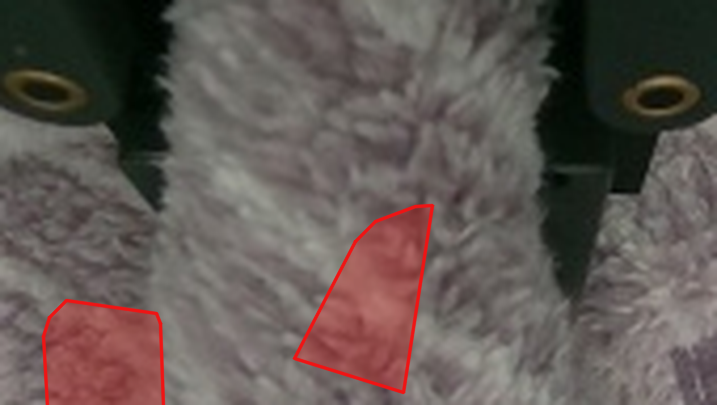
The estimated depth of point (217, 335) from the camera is 7.3 centimetres.
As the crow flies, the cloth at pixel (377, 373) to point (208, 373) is 1.3 centimetres.
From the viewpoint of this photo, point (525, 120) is 7.4 centimetres away.
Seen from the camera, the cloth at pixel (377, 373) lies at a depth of 7.2 centimetres.
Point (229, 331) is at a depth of 7.3 centimetres.
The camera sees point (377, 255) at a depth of 7.0 centimetres.
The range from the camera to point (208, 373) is 7.4 centimetres.
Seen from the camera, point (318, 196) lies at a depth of 6.9 centimetres.
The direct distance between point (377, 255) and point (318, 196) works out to 0.6 centimetres.
